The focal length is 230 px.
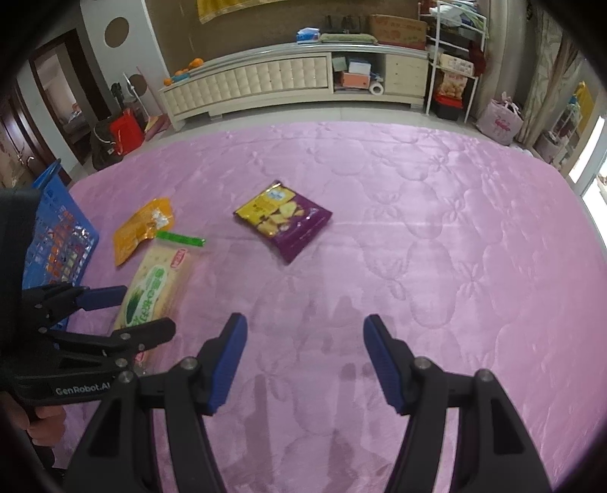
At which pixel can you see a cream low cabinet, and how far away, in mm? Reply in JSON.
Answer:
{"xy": [287, 81], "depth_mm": 1038}

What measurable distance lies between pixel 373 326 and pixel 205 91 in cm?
155.1

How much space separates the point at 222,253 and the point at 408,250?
164 millimetres

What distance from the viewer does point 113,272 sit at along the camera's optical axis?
0.210 meters

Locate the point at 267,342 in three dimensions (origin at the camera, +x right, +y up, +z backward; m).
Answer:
(-0.027, -0.062, -0.159)

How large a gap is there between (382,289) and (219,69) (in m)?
1.441

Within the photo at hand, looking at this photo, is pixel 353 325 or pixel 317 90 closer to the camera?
pixel 353 325

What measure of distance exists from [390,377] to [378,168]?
0.725ft

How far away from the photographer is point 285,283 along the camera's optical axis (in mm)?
181

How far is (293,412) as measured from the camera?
0.131m

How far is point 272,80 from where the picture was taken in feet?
3.374

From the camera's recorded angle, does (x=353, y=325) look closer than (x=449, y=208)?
Yes

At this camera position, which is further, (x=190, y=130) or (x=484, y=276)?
(x=190, y=130)

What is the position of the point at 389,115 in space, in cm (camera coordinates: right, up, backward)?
(46.9, 78.7, -105.7)

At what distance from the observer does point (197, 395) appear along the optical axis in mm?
63

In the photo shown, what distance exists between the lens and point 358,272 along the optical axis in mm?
179

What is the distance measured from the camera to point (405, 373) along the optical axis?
7.1cm

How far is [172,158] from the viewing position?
1.016 feet
